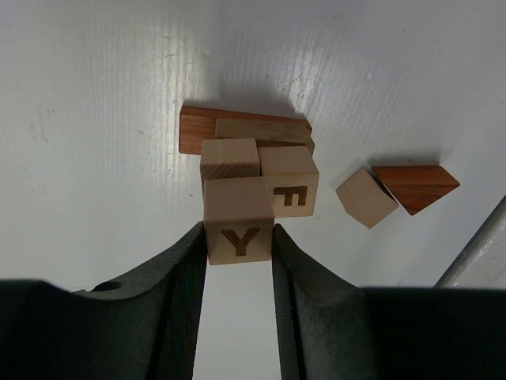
<question>Someone sees this photo reflected in a mirror. Which half, right or left, should they look at to find the tan cube at x=364, y=198?</question>
<answer>left</answer>
<question>If the centre marker had to be moved to sit on the tan cube at x=364, y=198, should the marker go left or right?</question>
<answer>right</answer>
